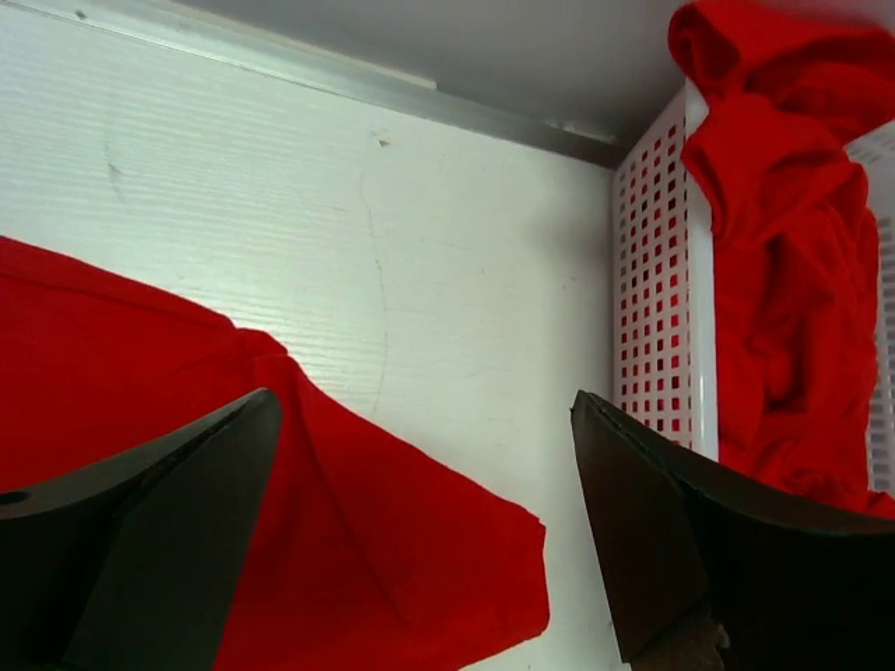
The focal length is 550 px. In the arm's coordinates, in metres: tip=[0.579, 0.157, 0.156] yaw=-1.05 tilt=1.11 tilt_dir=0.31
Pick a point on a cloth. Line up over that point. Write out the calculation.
Cloth: at (386, 565)
Where the gripper would land: (327, 421)
Offset right in the picture ≈ 0.033 m
Offset up in the picture ≈ -0.070 m
Picture right, in the arm's axes = (cos(yaw), sin(yaw)) = (cos(-1.05), sin(-1.05)) = (0.498, -0.867)
Picture up, in the arm's axes = (-sin(yaw), cos(yaw)) = (0.867, 0.498)
Move = offset right * picture right + offset up * picture up = 0.033 * (0.498, -0.867) + (-0.070) * (0.867, 0.498) = (-0.044, -0.063) m
New position = tip + move = (0.579, 0.157) + (-0.044, -0.063) = (0.535, 0.094) m
Distance to move = sqrt((-0.044)^2 + (-0.063)^2) = 0.077 m
Already lined up (within 0.02 m)? 0.077 >= 0.02, so no
